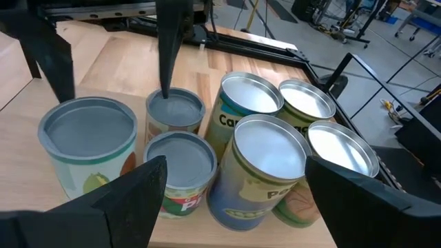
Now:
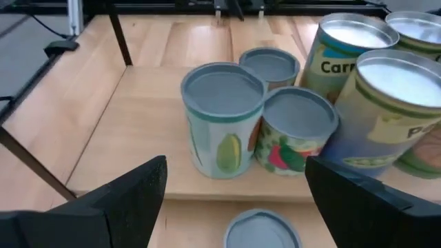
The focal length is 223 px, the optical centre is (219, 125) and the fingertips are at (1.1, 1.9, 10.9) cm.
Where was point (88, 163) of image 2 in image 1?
out of view
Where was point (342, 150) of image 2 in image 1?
[221, 200]
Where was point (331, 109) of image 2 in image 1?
[214, 160]
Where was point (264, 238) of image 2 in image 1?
out of view
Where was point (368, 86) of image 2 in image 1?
[237, 150]
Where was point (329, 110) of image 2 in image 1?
[212, 161]
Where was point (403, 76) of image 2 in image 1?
[274, 141]
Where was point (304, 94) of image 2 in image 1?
[196, 141]
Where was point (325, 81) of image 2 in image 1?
[222, 131]
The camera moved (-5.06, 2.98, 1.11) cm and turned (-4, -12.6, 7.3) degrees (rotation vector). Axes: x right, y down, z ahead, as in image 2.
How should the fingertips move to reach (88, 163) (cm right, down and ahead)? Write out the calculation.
Same point in image 1: out of view, so can't triangulate
Estimated depth ~ 21.7 cm
Right of the camera = (x - centre x) * depth / focal length = (88 - 219) * 21.7 / 223 = -12.7 cm
Down from the camera = (y - centre y) * depth / focal length = (163 - 125) * 21.7 / 223 = 3.7 cm
From the fingertips = (right, down, depth) - fingertips = (-12.7, 3.7, 21.7) - (1.1, 1.9, 10.9) = (-13.8, 1.8, 10.8) cm
Between the fingers? no
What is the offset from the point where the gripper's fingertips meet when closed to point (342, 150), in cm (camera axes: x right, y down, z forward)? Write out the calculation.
Same point in image 1: (221, 200)
Lens distortion: small
With the camera's turn undone = (221, 200) rotated by (4, 12.6, -7.3) degrees = (279, 181)
Disparity in x = 279 - 342 = -63 px
Pixels from centre = 279 - 219 = 60 px
Depth = (focal length * move right - pixels from centre * move ahead) / disparity = (223 * (-5.06) - 60 * 1.11) / (-63) = (-1128.38 - 66.6) / (-63) = -1194.98 / (-63) = 19.0 cm
Right of the camera = (x - centre x) * depth / focal length = (342 - 219) * 19.0 / 223 = 10.5 cm
Down from the camera = (y - centre y) * depth / focal length = (150 - 125) * 19.0 / 223 = 2.1 cm
From the fingertips = (right, down, depth) - fingertips = (10.5, 2.1, 19.0) - (1.1, 1.9, 10.9) = (9.4, 0.2, 8.1) cm
Between the fingers? no
